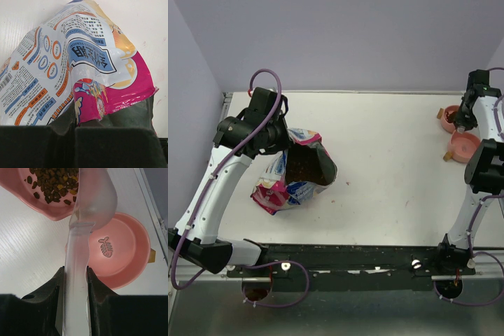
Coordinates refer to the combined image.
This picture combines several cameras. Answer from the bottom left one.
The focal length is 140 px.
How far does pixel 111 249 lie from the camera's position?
234mm

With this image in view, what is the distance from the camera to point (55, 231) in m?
0.240

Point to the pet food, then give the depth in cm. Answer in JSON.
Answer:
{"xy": [51, 184], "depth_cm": 18.5}

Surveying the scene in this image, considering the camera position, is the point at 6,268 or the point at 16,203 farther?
the point at 6,268

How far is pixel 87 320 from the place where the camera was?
0.114m

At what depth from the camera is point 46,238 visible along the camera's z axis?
0.243 meters

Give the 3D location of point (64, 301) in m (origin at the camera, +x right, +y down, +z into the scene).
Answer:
(-0.017, 0.042, 0.117)

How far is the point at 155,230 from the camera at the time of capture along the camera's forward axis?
0.257 m

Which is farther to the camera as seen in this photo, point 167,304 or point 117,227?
point 117,227

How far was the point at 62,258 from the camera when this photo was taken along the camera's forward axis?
0.257 meters

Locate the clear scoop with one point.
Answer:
(94,199)

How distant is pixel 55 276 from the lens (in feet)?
0.381

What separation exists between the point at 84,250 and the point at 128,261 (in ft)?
0.440

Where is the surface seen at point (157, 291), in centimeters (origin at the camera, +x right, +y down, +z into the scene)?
(16.2, 8.6, 30.3)

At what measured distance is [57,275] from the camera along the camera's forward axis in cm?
11.8

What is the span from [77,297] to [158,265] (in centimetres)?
22.5

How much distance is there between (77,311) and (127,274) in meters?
0.143

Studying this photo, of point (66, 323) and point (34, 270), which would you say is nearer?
point (66, 323)
